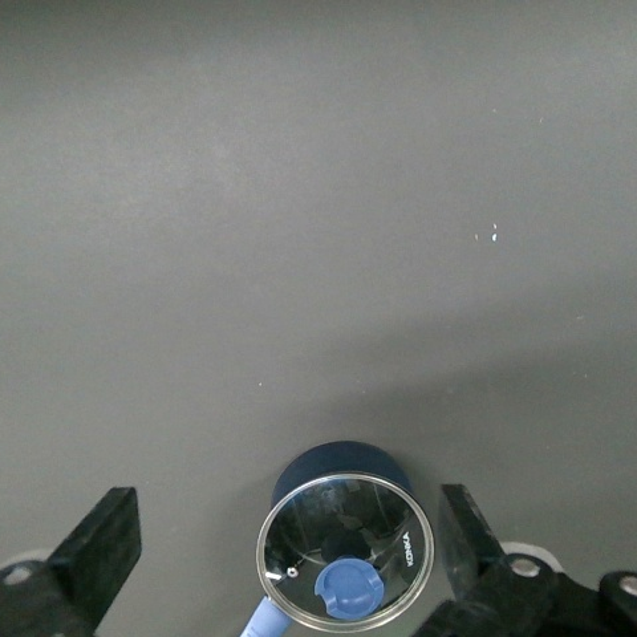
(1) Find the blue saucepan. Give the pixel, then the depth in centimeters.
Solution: (345, 551), 47.7 centimetres
